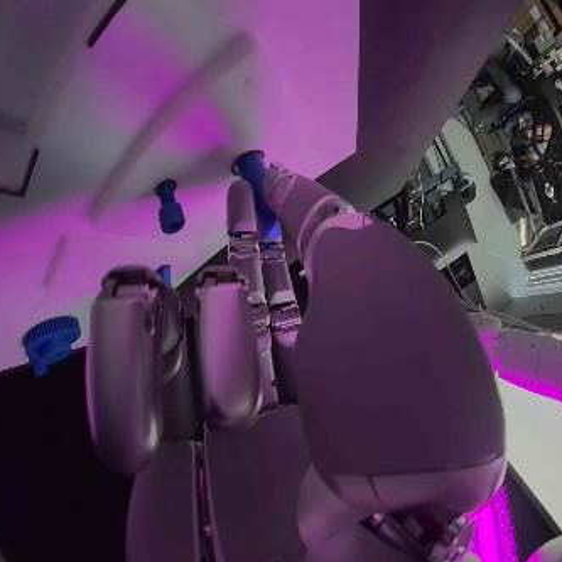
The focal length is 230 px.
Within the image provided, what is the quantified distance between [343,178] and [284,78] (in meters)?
0.192

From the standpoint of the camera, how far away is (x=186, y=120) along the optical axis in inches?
3.40

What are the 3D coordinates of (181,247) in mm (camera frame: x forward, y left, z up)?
(191, 88, 23)

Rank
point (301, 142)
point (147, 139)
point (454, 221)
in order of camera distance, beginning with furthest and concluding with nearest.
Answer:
point (454, 221), point (301, 142), point (147, 139)

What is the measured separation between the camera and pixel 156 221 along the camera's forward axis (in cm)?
13.7

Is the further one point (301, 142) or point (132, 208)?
point (301, 142)

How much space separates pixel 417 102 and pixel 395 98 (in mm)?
45

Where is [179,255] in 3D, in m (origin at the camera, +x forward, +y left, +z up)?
(0.203, 0.095, 0.018)

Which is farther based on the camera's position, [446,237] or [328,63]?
[446,237]

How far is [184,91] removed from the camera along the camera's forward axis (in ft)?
0.245

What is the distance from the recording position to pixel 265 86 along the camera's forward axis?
94 millimetres

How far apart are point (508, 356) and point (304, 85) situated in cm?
47.7

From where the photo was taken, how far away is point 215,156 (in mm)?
116

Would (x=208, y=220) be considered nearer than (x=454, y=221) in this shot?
Yes

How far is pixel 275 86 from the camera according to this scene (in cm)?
9.7

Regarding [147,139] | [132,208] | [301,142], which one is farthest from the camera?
[301,142]

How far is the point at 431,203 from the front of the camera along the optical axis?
1215 mm

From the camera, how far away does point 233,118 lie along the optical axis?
0.100m

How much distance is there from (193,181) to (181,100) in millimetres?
49

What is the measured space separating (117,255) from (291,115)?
14.0 centimetres

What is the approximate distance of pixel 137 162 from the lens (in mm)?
89

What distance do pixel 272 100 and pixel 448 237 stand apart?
150.2 cm

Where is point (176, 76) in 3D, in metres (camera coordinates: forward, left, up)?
(0.068, 0.042, 0.060)
